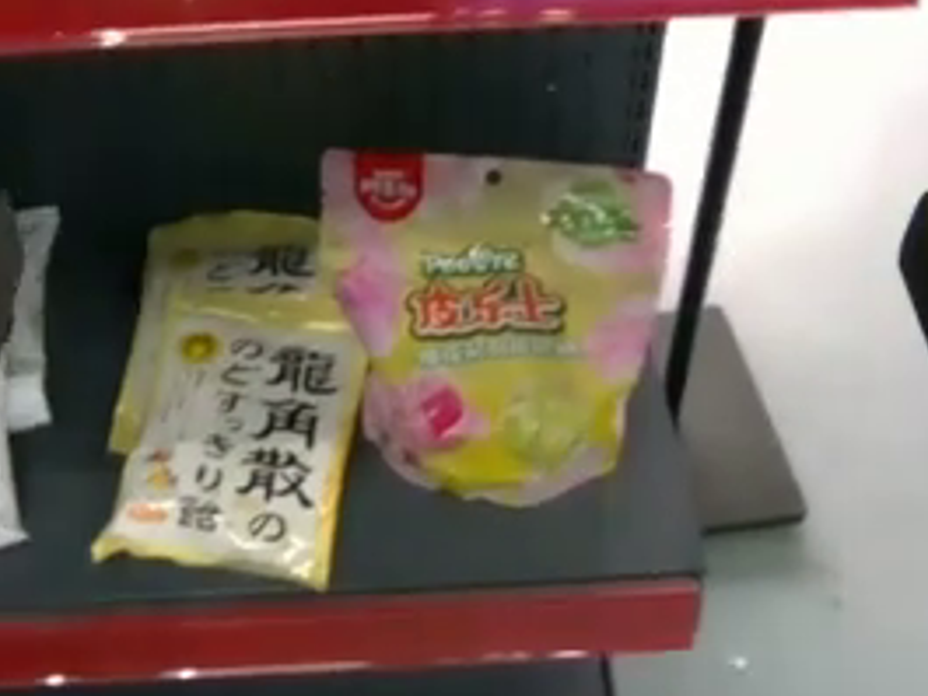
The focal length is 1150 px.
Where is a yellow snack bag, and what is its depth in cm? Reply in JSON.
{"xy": [492, 257], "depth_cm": 56.6}
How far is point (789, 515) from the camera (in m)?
1.209
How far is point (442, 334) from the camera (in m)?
0.589
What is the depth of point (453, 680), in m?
0.999
